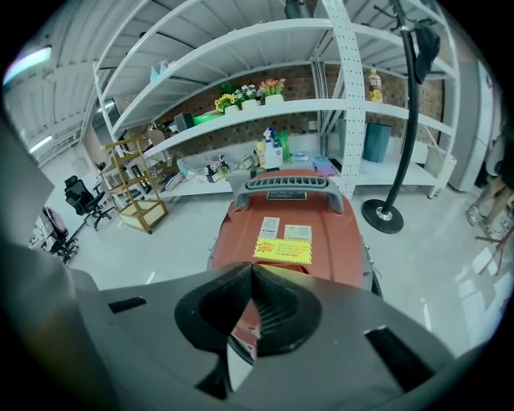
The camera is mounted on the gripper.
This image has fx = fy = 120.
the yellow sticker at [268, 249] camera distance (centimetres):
13.8
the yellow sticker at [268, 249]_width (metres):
0.025
